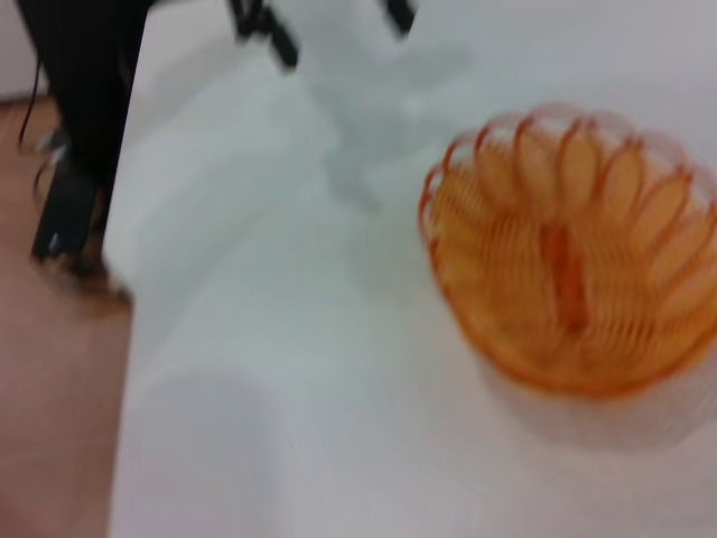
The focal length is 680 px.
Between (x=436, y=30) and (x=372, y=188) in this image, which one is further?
(x=436, y=30)

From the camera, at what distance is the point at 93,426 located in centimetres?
125.3

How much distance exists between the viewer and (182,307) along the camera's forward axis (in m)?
0.39

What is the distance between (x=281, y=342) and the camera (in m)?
0.36

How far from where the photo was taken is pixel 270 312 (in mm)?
377

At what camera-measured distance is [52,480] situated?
1.19 metres

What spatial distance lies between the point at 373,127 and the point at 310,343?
0.20 m

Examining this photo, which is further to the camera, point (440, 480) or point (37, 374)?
point (37, 374)

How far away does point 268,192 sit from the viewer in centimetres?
45.3

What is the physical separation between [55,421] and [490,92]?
1095 millimetres

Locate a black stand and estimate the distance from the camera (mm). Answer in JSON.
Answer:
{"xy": [78, 124], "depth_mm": 1534}

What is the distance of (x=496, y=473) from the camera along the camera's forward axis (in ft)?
0.98

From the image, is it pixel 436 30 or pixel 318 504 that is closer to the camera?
pixel 318 504

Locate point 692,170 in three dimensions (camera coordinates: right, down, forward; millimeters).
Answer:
(200, -61, 419)

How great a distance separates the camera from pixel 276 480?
306 mm

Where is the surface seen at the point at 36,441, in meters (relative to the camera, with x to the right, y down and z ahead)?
(-0.600, 0.310, 1.247)

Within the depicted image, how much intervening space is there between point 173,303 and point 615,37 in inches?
16.03

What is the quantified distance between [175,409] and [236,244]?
0.12 meters
